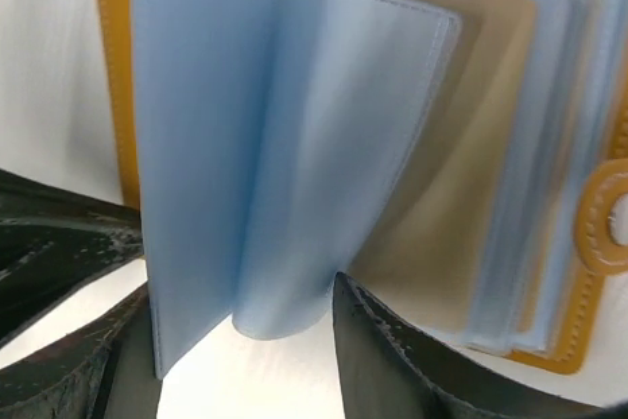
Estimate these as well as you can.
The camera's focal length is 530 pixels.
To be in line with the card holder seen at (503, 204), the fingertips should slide 6.6 centimeters right.
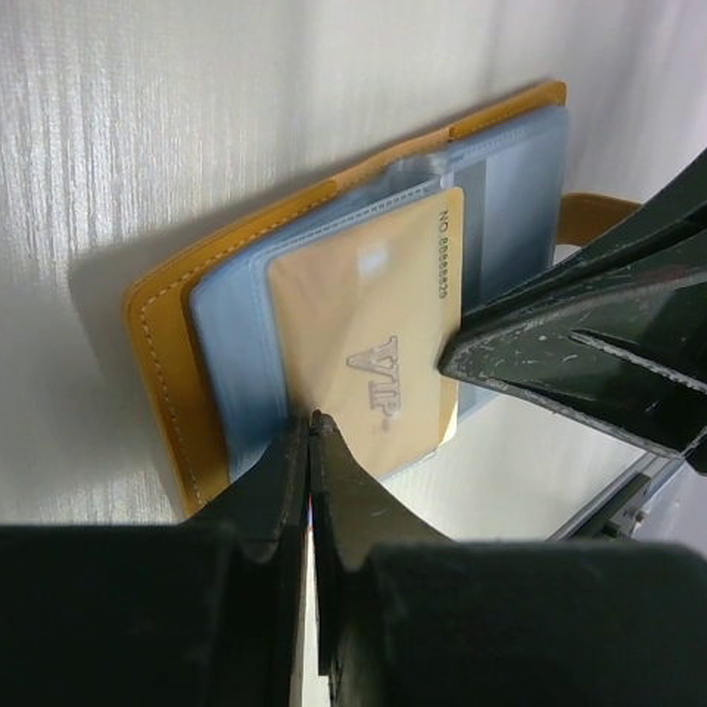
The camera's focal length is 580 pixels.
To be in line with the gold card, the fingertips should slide 1.4 centimeters right.
